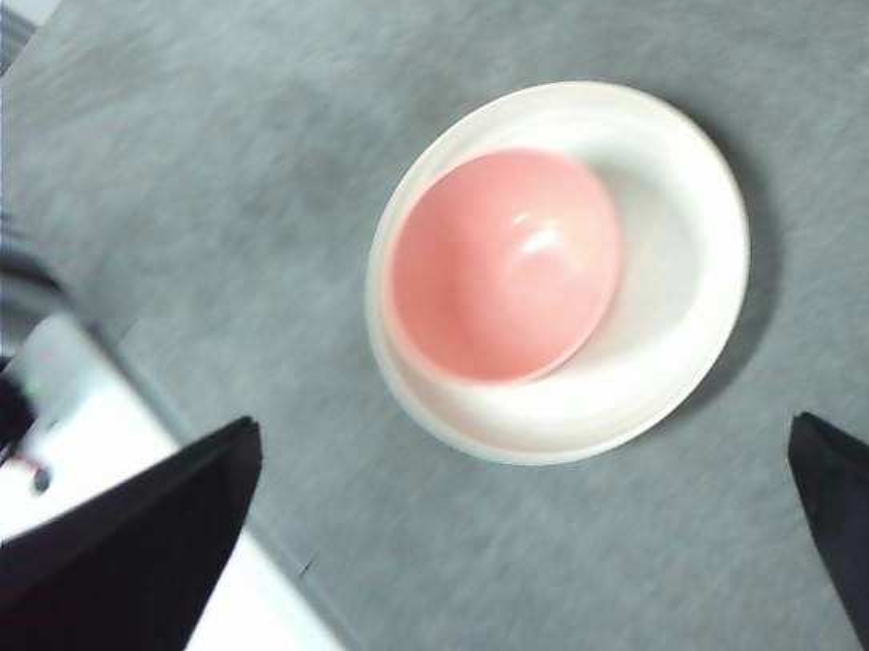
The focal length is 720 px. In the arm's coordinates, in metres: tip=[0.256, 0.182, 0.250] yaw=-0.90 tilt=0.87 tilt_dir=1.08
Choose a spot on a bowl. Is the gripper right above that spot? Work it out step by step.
Bowl: pixel (504, 264)
Where the gripper would land: (745, 524)
Offset right in the picture ≈ -0.106 m
Offset up in the picture ≈ 0.132 m
Picture right, in the arm's axes = (cos(yaw), sin(yaw)) = (cos(-0.90), sin(-0.90)) = (0.622, -0.783)
Picture up, in the arm's axes = (-sin(yaw), cos(yaw)) = (0.783, 0.622)
Move = offset right × picture right + offset up × picture up = -0.106 × (0.622, -0.783) + 0.132 × (0.783, 0.622) = (0.037, 0.165) m
Goal = tip + move = (0.256, 0.182) + (0.037, 0.165) = (0.293, 0.347) m
Distance to move = √(0.037² + 0.165²) = 0.169 m
Lined up (within 0.02 m)? 0.169 ≥ 0.02, so no
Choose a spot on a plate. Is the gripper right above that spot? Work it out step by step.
Plate: pixel (688, 251)
Where the gripper would land: (745, 524)
Offset right in the picture ≈ -0.010 m
Offset up in the picture ≈ 0.124 m
Picture right, in the arm's axes = (cos(yaw), sin(yaw)) = (cos(-0.90), sin(-0.90)) = (0.622, -0.783)
Picture up, in the arm's axes = (-sin(yaw), cos(yaw)) = (0.783, 0.622)
Move = offset right × picture right + offset up × picture up = -0.010 × (0.622, -0.783) + 0.124 × (0.783, 0.622) = (0.091, 0.085) m
Goal = tip + move = (0.256, 0.182) + (0.091, 0.085) = (0.347, 0.267) m
Distance to move = √(0.091² + 0.085²) = 0.125 m
Lined up (within 0.02 m)? 0.125 ≥ 0.02, so no
